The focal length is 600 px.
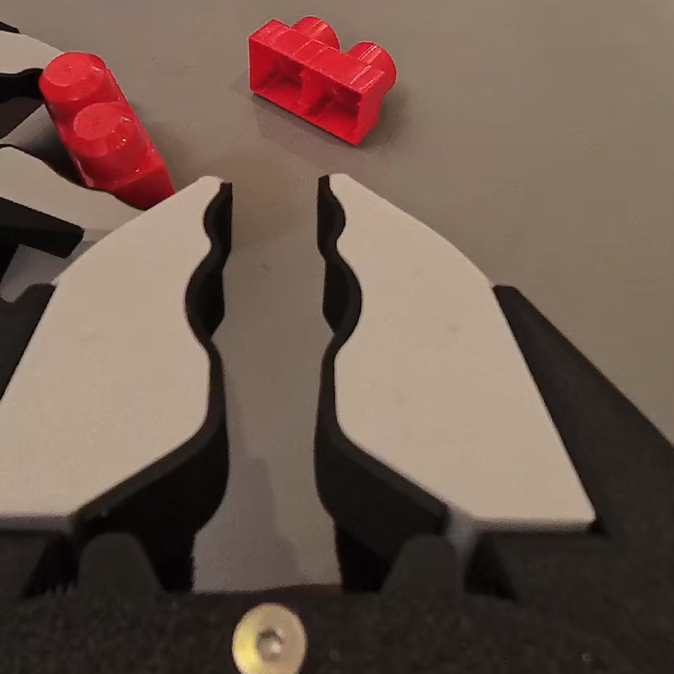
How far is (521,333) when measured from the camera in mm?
90

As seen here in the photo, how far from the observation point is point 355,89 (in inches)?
9.56

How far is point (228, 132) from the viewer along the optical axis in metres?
0.275

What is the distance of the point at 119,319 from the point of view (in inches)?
3.36

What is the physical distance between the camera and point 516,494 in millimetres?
71

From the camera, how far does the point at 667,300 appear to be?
0.820ft

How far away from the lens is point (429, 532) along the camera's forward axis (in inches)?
2.81

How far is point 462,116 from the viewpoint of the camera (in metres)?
0.280
